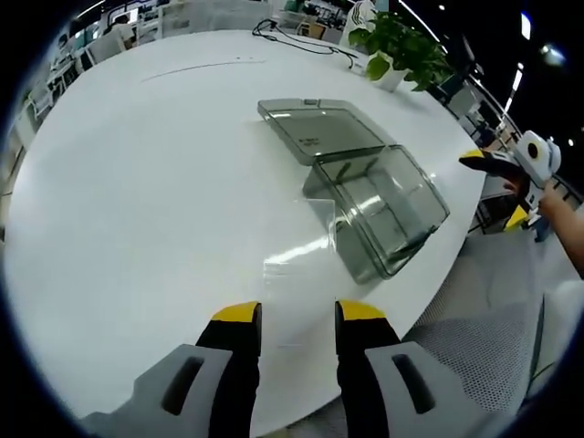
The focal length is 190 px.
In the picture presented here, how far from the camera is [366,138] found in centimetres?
23.8

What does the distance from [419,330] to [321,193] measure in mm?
204

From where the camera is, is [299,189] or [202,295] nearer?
[202,295]

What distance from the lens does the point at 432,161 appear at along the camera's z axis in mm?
349

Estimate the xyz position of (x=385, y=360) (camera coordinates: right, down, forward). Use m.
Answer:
(0.030, 0.048, 0.046)

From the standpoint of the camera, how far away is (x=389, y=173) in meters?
0.253

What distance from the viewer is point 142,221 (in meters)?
0.132

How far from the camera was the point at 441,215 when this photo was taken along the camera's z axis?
19.6 centimetres

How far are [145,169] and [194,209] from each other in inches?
3.29

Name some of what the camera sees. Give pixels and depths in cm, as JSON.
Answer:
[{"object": "box", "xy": [378, 206], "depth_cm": 21.7}]

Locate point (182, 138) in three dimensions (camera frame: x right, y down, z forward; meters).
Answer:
(-0.134, -0.094, 0.185)

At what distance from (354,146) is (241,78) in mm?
253

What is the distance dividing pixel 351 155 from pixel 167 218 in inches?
7.42

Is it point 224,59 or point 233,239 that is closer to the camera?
point 233,239

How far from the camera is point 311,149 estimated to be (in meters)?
0.188

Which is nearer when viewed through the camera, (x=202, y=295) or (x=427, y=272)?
(x=202, y=295)

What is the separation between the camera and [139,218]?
132 mm

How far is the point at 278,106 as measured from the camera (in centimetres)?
21.3
